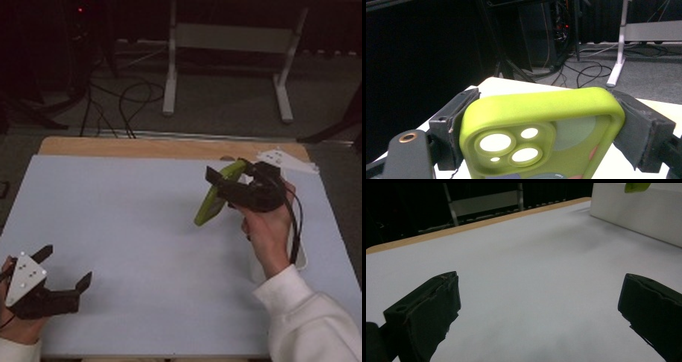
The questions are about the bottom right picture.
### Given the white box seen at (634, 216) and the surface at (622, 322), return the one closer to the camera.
surface at (622, 322)

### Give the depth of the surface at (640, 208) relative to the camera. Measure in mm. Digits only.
347

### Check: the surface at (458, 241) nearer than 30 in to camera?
Yep

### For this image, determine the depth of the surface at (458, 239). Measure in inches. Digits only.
14.9

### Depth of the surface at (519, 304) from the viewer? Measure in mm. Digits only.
220

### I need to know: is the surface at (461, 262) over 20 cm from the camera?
Yep

